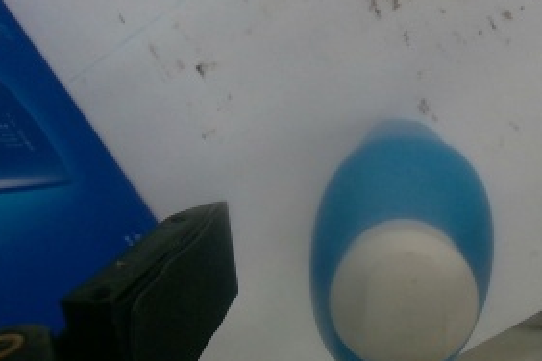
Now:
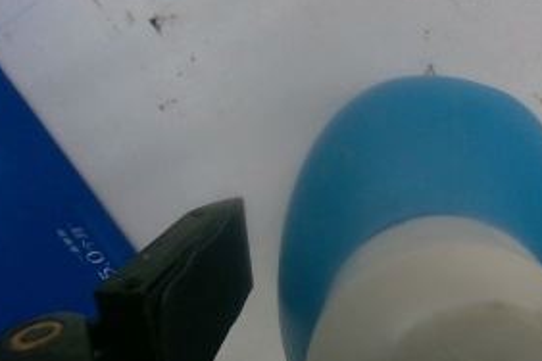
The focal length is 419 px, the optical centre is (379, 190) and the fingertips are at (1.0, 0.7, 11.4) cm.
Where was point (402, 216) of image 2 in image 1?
[387, 219]
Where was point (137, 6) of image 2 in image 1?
[186, 56]
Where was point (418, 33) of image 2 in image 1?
[412, 76]
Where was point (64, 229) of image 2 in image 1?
[129, 235]
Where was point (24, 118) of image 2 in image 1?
[95, 147]
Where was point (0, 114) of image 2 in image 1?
[80, 144]
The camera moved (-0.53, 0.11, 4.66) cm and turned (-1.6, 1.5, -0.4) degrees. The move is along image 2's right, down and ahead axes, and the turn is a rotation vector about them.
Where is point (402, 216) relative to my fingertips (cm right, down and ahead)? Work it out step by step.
In image 1: (387, 219)
Lens distortion: small
With the camera's turn undone = (387, 219) rotated by (1.6, -1.5, 0.4) degrees = (376, 207)
Parallax in x = 376 - 402 = -26 px
Pixels from centre = 376 - 379 = -3 px
Depth = (focal length × move right - pixels from centre × move ahead) / parallax = (419 × (-0.53) - (-3) × 4.66) / (-26) = (-222.07 - (-13.98)) / (-26) = -208.09 / (-26) = 8.0 cm
Right of the camera = (x - centre x) × depth / focal length = (402 - 379) × 8.0 / 419 = 0.4 cm
Down from the camera = (y - centre y) × depth / focal length = (216 - 190) × 8.0 / 419 = 0.5 cm
From the fingertips = (right, down, depth) - fingertips = (0.4, 0.5, 8.0) - (1.0, 0.7, 11.4) = (-0.6, -0.2, -3.4) cm
Between the fingers? maybe
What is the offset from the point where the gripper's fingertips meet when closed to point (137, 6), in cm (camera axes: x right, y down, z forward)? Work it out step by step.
In image 1: (186, 56)
Lens distortion: small
With the camera's turn undone = (186, 56) rotated by (1.6, -1.5, 0.4) degrees = (172, 40)
Parallax in x = 172 - 137 = 35 px
Pixels from centre = 172 - 379 = -207 px
Depth = (focal length × move right - pixels from centre × move ahead) / parallax = (419 × (-0.53) - (-207) × 4.66) / 35 = (-222.07 - (-964.62)) / 35 = 742.55 / 35 = 21.2 cm
Right of the camera ≈ -12.4 cm
Down from the camera ≈ -9.4 cm
From the fingertips = (right, down, depth) - fingertips = (-12.4, -9.4, 21.2) - (1.0, 0.7, 11.4) = (-13.4, -10.1, 9.8) cm
Between the fingers? no
